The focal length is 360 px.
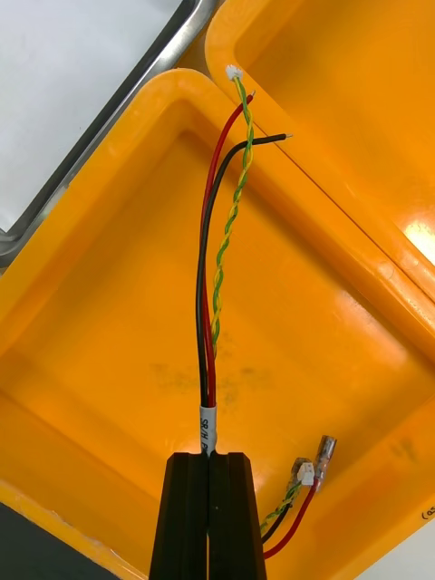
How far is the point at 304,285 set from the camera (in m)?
0.282

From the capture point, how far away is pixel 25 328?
0.290 meters

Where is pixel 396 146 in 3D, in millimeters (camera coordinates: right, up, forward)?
(134, 103, 255)

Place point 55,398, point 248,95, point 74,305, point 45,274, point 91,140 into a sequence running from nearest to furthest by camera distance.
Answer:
1. point 248,95
2. point 45,274
3. point 91,140
4. point 74,305
5. point 55,398

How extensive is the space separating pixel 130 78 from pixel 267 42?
3.76 inches

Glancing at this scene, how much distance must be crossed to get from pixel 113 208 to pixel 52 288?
8.2cm

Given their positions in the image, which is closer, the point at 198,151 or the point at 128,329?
the point at 198,151

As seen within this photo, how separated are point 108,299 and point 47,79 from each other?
16.1 cm

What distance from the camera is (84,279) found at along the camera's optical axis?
280 millimetres

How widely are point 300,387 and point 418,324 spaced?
4.44 inches

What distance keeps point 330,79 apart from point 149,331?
8.95 inches

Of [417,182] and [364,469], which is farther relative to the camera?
[364,469]

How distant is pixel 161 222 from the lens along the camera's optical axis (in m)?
0.269

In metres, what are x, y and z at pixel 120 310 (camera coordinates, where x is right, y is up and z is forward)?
(-0.072, -0.017, 0.287)

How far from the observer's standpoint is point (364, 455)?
32.0 cm

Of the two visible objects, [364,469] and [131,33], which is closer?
[131,33]

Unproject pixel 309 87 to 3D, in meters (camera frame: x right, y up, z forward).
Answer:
(0.069, 0.141, 0.246)

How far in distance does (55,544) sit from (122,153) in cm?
35.7

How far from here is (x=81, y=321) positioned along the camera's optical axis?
0.289 m

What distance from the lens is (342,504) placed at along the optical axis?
31.2 cm

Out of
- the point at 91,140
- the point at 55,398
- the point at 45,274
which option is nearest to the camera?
the point at 45,274

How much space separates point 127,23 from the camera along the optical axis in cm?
23.5

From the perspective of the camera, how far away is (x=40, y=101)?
247 millimetres
